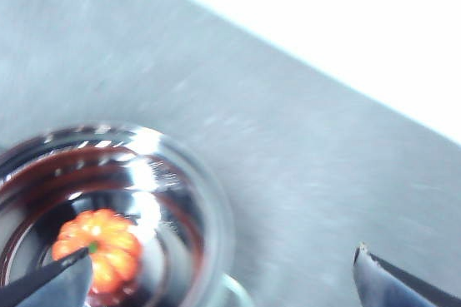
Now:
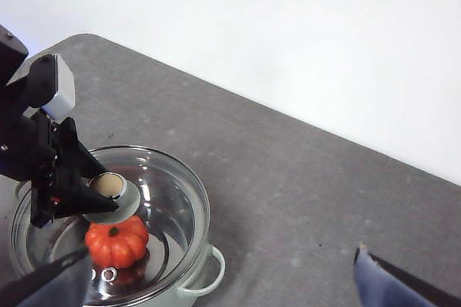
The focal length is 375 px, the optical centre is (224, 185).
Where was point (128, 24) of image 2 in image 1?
out of view
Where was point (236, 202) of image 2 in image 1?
[258, 192]
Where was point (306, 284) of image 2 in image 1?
out of view
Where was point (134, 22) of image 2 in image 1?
out of view
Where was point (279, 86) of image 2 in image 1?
[324, 36]
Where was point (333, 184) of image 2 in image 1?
[383, 175]
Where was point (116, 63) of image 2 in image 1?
out of view
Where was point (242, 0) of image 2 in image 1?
out of view
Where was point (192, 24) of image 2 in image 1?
out of view
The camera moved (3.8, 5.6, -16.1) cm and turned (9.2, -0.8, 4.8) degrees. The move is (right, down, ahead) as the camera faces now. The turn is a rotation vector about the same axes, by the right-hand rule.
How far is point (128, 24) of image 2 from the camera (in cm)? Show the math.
In image 1: out of view, so can't triangulate
Depth by eye ≈ 90.9 cm
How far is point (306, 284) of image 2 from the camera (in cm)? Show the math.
In image 1: out of view, so can't triangulate
Depth by eye ≈ 58.0 cm
